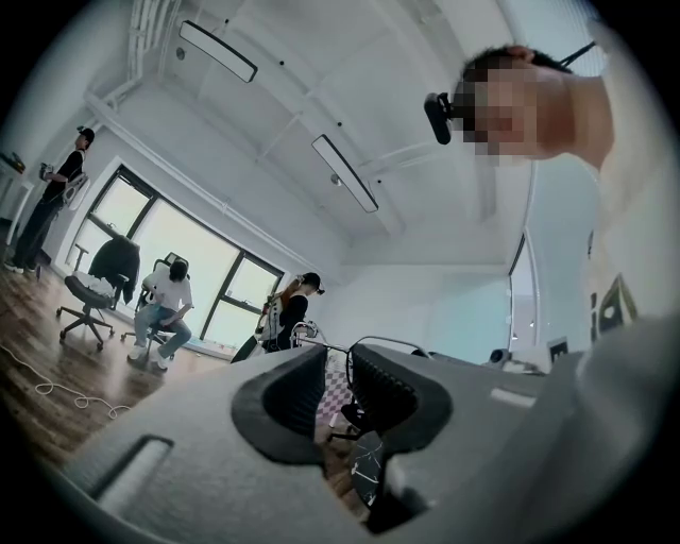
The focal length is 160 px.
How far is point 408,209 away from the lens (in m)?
2.479

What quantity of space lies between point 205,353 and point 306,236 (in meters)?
2.529

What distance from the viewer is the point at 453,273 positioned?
79.44 inches

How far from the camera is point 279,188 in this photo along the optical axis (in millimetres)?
2482

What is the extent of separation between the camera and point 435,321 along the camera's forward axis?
187.7 centimetres

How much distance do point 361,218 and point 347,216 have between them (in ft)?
0.934

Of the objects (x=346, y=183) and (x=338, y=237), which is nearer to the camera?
(x=346, y=183)

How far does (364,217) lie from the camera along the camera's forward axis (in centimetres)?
299.6

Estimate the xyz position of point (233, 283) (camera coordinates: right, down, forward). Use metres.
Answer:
(-1.757, 0.193, 2.362)

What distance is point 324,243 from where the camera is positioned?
314.2cm

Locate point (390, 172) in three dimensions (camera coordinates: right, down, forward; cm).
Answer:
(71.9, -141.0, 202.1)

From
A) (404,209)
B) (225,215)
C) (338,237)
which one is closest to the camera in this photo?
(225,215)

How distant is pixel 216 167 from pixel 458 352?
400.9cm

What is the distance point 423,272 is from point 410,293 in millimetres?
393

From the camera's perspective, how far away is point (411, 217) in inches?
101.91

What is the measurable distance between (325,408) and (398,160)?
3055 millimetres

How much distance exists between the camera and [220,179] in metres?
1.780

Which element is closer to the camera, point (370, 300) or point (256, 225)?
point (256, 225)

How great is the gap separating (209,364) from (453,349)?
324.1 centimetres

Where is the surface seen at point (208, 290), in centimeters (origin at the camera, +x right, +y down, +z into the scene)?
(-203.6, 29.8, 208.3)

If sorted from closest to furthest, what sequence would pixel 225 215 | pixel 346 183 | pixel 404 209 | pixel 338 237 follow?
1. pixel 346 183
2. pixel 225 215
3. pixel 404 209
4. pixel 338 237

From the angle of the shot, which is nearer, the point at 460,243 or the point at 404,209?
the point at 460,243

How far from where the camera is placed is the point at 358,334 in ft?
7.940
